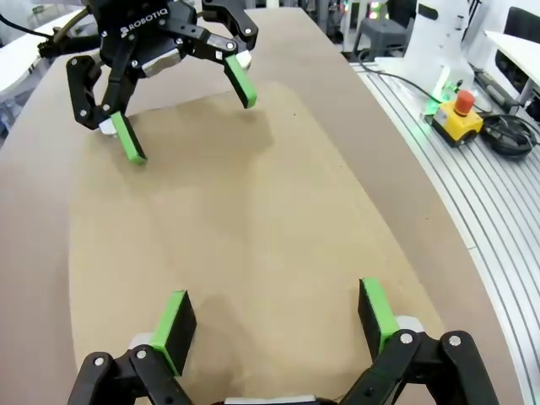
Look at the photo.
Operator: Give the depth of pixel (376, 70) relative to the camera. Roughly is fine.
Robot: 678 mm.
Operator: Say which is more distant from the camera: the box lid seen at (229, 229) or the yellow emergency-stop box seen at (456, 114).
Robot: The yellow emergency-stop box.
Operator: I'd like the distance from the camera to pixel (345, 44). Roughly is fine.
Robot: 2152 mm.
